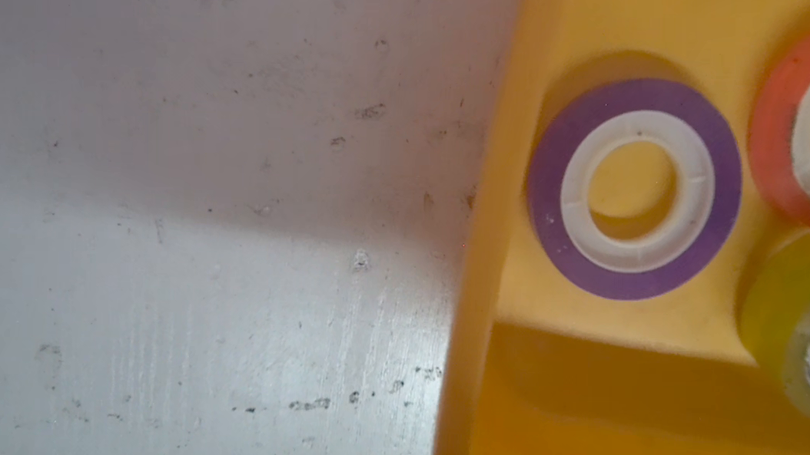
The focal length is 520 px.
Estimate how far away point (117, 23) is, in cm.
12.4
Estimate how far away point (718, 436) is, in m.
0.161
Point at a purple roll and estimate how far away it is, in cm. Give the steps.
Position in the image: (658, 112)
Endpoints: (609, 84), (662, 294)
Size in the image = √((662 − 609)² + (294 − 84)²) = 217 px
True size ≈ 5.5 cm
Distance from the camera = focal length × true size ÷ size in the image = 520 × 5.5 ÷ 217 = 13.2 cm
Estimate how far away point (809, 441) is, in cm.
16.4
